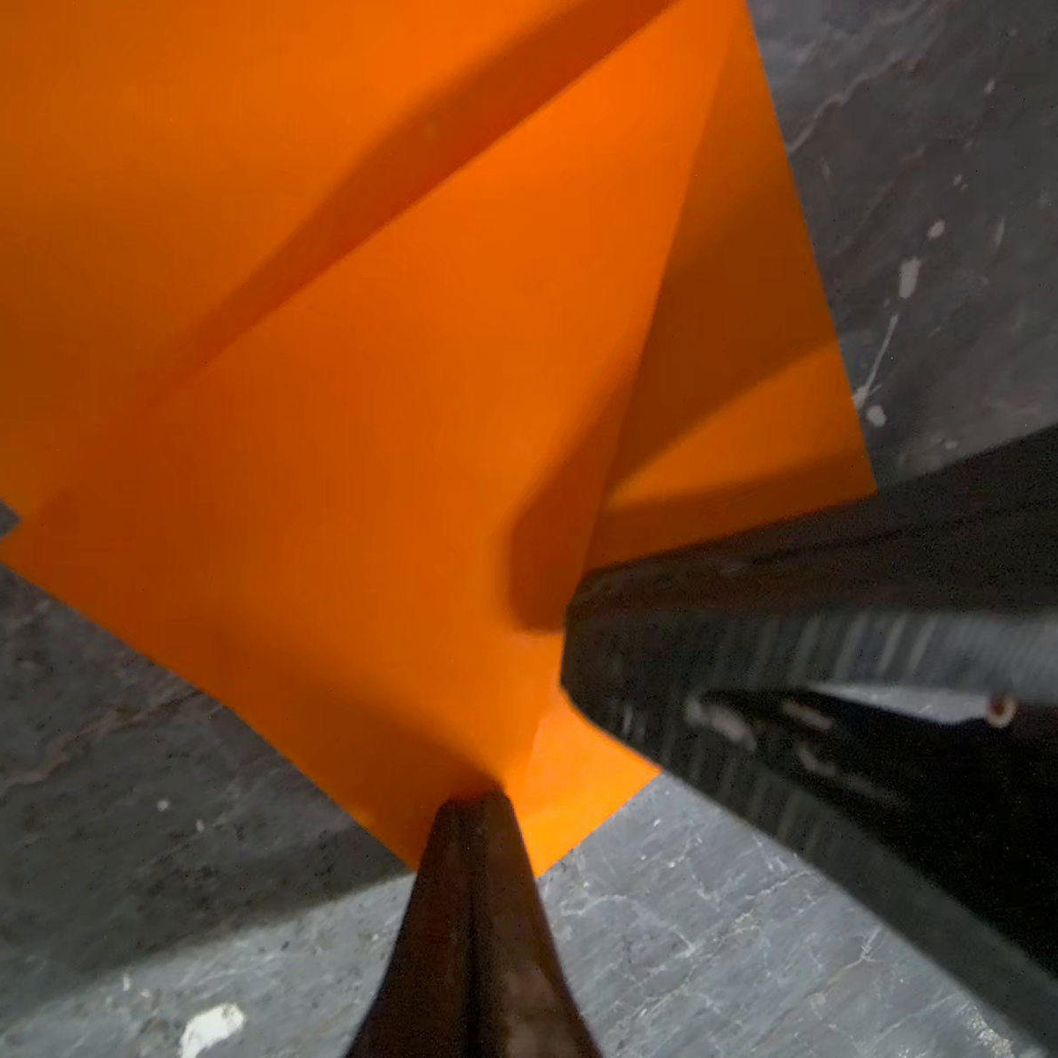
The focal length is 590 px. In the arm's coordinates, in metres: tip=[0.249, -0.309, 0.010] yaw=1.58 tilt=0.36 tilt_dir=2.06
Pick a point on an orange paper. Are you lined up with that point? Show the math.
Orange paper: pixel (348, 302)
Going straight down, the gripper lands at: (462, 829)
Offset right in the picture ≈ -0.014 m
Offset up in the picture ≈ 0.077 m
Picture right, in the arm's axes = (cos(yaw), sin(yaw)) = (cos(1.58), sin(1.58)) = (-0.009, 1.000)
Picture up, in the arm's axes = (-sin(yaw), cos(yaw)) = (-1.000, -0.009)
Move = offset right × picture right + offset up × picture up = -0.014 × (-0.009, 1.000) + 0.077 × (-1.000, -0.009) = (-0.077, -0.015) m
Target = tip + move = (0.249, -0.309) + (-0.077, -0.015) = (0.172, -0.324) m
Length of the move = √((-0.077)² + (-0.015)²) = 0.078 m
Lined up (within 0.02 m)? 0.078 ≥ 0.02, so no
